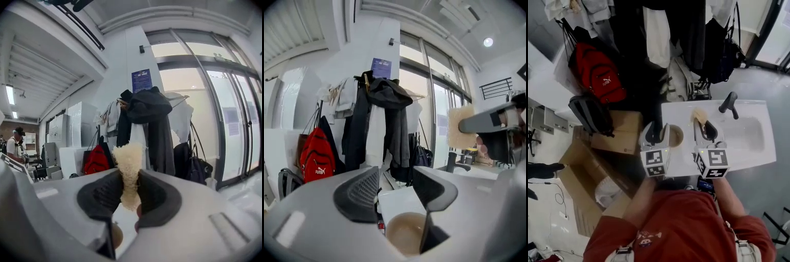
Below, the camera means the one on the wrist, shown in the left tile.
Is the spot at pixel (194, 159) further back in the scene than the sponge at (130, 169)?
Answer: yep
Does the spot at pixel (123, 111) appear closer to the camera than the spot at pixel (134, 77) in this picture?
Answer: yep
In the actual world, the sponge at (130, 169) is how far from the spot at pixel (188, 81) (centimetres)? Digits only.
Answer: 189
